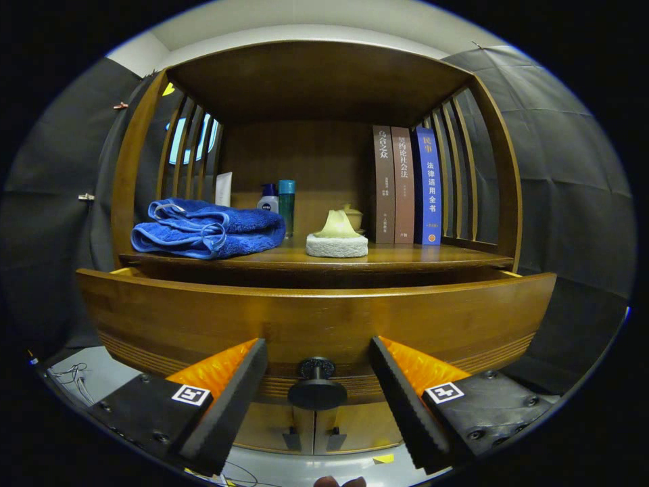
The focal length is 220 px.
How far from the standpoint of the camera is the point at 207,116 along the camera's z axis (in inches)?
15.94

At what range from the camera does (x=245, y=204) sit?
1.758ft

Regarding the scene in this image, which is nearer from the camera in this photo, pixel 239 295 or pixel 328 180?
pixel 239 295

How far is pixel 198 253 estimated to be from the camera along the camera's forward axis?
0.673 ft

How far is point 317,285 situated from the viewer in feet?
0.696

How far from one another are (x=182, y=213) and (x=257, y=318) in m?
0.215

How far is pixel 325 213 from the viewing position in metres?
0.548

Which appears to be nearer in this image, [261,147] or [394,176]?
[394,176]

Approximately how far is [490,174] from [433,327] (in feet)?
2.974

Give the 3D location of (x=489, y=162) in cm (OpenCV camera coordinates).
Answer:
(69.9, -40.1, 68.0)

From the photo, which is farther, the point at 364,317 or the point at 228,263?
the point at 228,263

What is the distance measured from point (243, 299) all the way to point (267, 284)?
3.09 inches

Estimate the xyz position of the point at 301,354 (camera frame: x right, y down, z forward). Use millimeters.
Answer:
(-16, 89, 136)

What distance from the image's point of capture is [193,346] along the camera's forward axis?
13.2 centimetres

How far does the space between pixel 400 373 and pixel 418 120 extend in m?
0.641

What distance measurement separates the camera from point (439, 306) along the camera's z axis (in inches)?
5.47

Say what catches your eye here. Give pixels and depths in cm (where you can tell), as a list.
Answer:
- countertop (422, 256)
- drawer (314, 318): 13.5 cm
- blue towel (206, 228): 22.5 cm

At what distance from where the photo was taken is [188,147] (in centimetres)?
36.7
